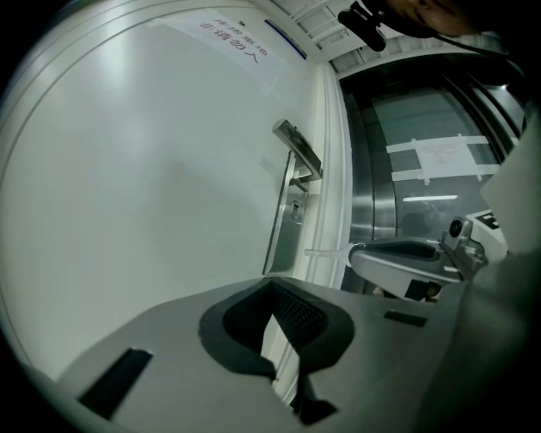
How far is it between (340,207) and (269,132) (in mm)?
258

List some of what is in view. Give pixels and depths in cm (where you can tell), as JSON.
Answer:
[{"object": "steel wall panel", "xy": [384, 203], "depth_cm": 48.5}, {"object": "key", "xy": [325, 252]}]

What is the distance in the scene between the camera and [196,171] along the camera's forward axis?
14.0cm

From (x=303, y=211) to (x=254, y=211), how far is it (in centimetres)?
12.0

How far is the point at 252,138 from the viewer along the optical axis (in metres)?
0.195

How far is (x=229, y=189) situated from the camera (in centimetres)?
17.0

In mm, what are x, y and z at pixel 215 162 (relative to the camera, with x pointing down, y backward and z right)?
(-72, -156, -75)

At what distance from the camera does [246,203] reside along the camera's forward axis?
189mm

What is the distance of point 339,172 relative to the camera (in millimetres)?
338

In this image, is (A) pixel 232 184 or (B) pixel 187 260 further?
(A) pixel 232 184

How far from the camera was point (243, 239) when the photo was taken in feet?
0.603

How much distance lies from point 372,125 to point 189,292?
1114mm

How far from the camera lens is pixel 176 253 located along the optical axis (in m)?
0.124

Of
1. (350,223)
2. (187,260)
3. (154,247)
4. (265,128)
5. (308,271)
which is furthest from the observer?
(350,223)

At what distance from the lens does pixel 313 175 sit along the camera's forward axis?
9.03 inches

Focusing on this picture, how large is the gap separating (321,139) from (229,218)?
343 mm

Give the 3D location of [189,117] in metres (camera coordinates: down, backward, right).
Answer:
(-0.131, -0.127, -0.109)

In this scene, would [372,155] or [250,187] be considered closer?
[250,187]
